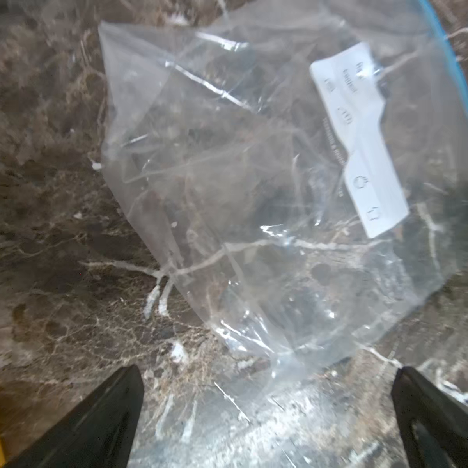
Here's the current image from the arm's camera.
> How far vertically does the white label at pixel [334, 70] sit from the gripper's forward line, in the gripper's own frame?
10.4 cm up
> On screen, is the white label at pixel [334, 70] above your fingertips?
yes
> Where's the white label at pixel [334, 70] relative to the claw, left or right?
right
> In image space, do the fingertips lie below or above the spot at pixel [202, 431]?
above
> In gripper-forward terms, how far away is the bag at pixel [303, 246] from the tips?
11.4 cm
